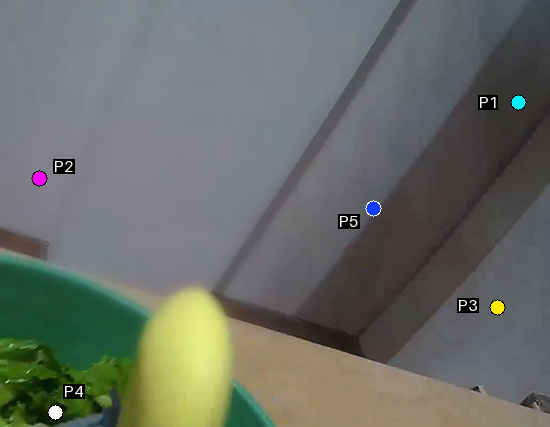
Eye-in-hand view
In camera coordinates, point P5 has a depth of 6 feet.
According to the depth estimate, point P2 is 5 feet from the camera.
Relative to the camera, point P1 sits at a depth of 6 feet.
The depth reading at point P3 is 7 feet.
